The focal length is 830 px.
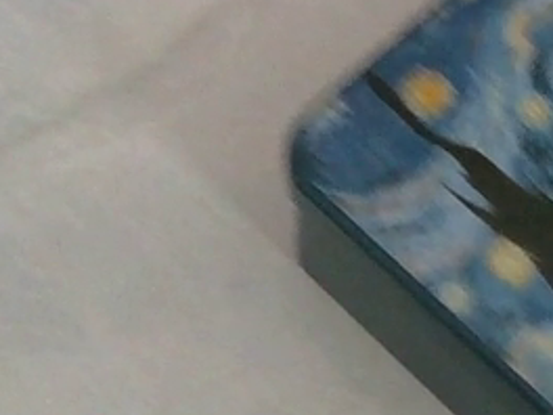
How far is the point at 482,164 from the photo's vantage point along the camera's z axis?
0.642ft

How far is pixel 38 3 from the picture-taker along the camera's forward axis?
30.3 centimetres

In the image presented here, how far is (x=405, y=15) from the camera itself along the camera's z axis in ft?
0.982

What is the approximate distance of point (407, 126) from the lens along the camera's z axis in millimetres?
200

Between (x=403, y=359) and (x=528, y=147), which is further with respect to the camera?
(x=403, y=359)

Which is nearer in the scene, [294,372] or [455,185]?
[455,185]

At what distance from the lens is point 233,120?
0.934 feet

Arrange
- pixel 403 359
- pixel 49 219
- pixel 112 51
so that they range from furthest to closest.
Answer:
pixel 112 51 → pixel 49 219 → pixel 403 359

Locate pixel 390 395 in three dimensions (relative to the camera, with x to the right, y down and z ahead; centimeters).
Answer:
(3.5, 5.7, 24.9)

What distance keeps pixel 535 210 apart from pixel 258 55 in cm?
13.4

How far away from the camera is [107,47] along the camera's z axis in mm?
296

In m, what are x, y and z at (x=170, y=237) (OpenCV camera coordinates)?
(-0.033, 0.010, 0.270)

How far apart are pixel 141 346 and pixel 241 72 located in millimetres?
100

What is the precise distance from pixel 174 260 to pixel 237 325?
0.096ft

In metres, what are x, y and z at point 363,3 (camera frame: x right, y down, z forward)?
(0.032, -0.075, 0.301)

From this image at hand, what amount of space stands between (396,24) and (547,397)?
0.540ft

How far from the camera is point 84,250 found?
269 millimetres

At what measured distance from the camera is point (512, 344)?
180 millimetres

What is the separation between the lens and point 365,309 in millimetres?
242

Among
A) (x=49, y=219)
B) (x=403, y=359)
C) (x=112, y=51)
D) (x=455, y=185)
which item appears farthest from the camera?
(x=112, y=51)

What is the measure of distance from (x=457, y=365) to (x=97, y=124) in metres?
0.149

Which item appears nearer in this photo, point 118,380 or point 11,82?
point 118,380

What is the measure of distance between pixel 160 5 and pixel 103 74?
33mm
